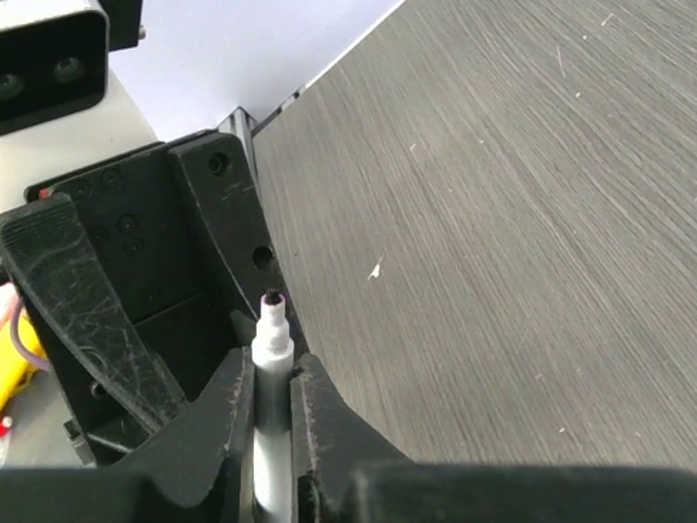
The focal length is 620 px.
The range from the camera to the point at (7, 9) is 15 cm.
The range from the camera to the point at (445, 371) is 40 cm.
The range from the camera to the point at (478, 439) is 36 cm.
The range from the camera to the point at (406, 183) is 52 cm.
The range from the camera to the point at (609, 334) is 34 cm.
